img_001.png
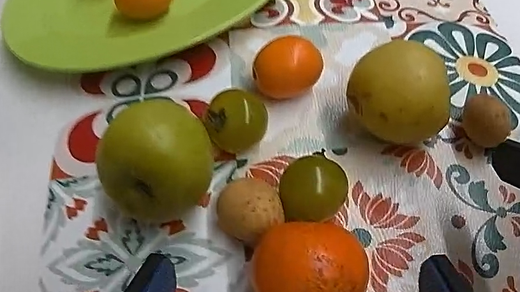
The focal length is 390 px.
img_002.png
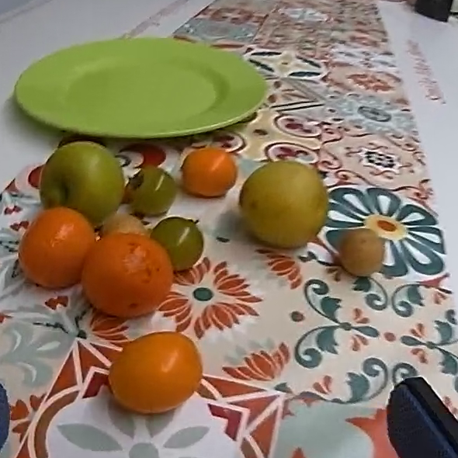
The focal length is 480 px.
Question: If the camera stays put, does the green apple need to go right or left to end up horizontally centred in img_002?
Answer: right

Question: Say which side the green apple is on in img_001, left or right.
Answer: left

